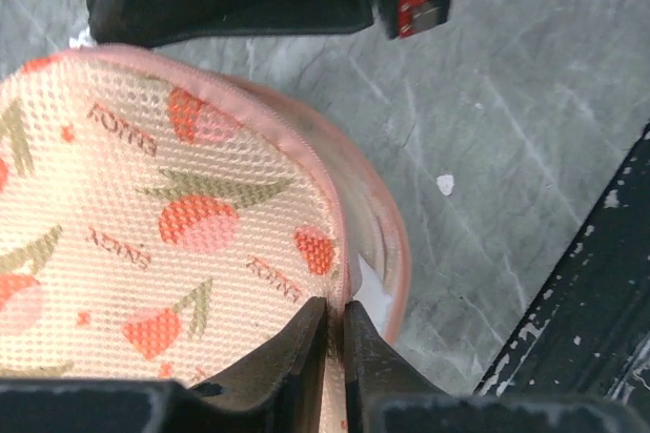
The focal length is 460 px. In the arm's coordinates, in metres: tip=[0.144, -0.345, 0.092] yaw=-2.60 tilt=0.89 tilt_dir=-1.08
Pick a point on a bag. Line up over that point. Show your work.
Bag: at (156, 204)
Going straight down, the gripper lands at: (332, 289)
Gap right in the image: about -0.059 m
Gap up in the image: about 0.033 m
Image right, in the arm's axes = (cos(yaw), sin(yaw)) = (cos(-2.60), sin(-2.60)) = (-0.857, -0.516)
Image up, in the arm's axes = (-sin(yaw), cos(yaw)) = (0.516, -0.857)
Move = gap right * image right + gap up * image up = -0.059 * (-0.857, -0.516) + 0.033 * (0.516, -0.857) = (0.068, 0.002) m
Goal = tip + move = (0.144, -0.345) + (0.068, 0.002) = (0.212, -0.343) m
Length of the move = sqrt(0.068^2 + 0.002^2) = 0.068 m
Lined up before the move (within 0.02 m)? 0.068 >= 0.02, so no
